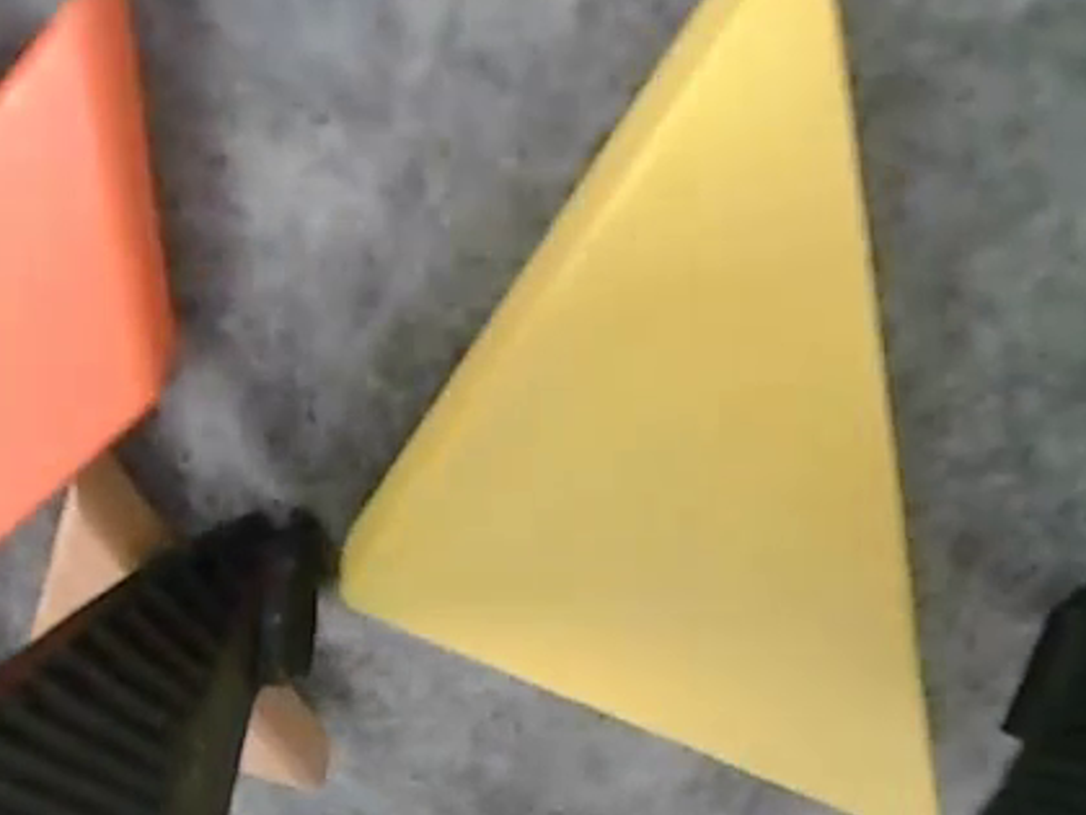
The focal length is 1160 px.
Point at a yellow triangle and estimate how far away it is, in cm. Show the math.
Position in the image: (678, 454)
Opposite edges: (426, 417), (883, 364)
Size in the image = sqrt((883 - 426)^2 + (417 - 364)^2) = 460 px
Actual size: about 3.7 cm
Distance from the camera = focal length * actual size / size in the image = 1160 * 3.7 / 460 = 9.3 cm
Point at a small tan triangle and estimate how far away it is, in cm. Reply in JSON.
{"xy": [102, 547], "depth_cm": 11.0}
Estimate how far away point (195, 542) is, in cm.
10.9
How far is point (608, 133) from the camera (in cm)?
8.8
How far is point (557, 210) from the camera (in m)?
0.092
